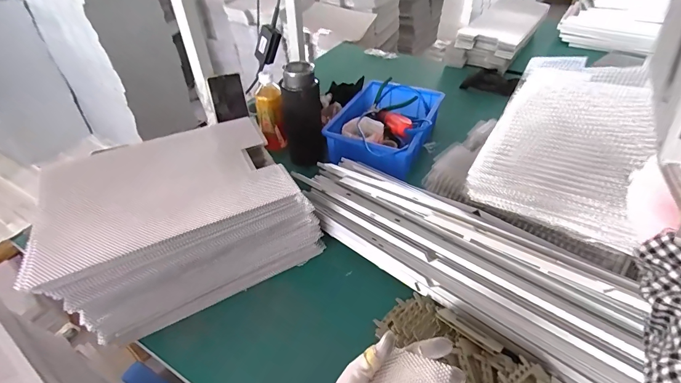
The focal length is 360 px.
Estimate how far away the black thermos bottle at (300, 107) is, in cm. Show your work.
Edge pixels: (295, 61), (307, 167)
Actual size ≈ 23.6 cm
Apparent size = √((307 − 295)² + (167 − 61)²) = 107 px
Distance = focal length × actual size ÷ apparent size = 360 × 23.6 ÷ 107 = 79.4 cm
